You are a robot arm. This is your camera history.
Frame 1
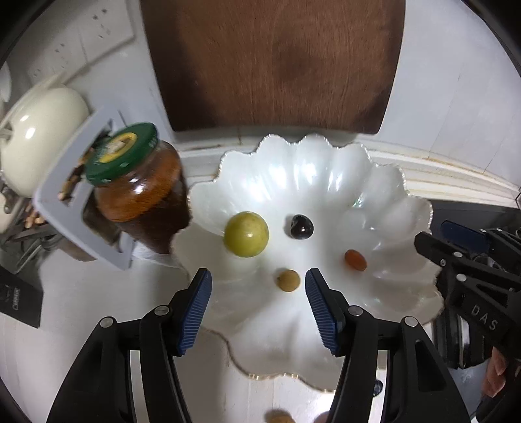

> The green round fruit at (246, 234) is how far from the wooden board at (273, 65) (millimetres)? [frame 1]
~177 millimeters
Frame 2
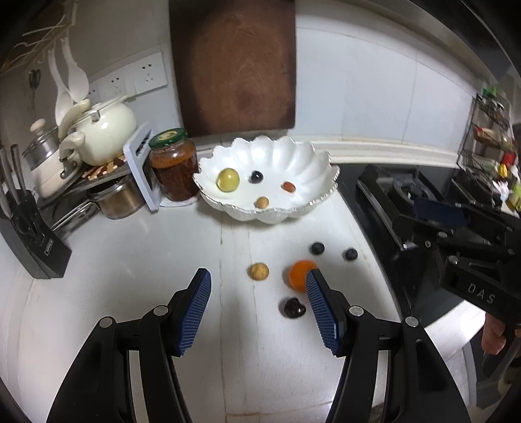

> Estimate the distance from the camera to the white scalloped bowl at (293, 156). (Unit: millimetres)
~474 millimeters
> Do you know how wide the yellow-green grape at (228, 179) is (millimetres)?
~49 millimeters
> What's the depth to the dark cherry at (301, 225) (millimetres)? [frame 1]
~220 millimeters
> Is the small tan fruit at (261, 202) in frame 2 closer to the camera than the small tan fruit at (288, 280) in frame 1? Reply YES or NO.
NO
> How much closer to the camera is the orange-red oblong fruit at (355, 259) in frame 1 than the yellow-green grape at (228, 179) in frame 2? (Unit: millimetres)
197 millimeters
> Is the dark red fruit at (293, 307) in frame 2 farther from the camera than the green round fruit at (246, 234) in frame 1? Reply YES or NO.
YES
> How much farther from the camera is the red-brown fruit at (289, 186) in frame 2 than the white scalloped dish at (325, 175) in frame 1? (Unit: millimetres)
141 millimeters
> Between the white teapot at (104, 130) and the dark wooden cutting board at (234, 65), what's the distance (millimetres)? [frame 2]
~301 millimeters
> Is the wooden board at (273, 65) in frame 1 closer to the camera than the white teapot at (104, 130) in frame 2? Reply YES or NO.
YES
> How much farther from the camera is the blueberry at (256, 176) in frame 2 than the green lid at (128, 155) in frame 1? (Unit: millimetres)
295 millimeters
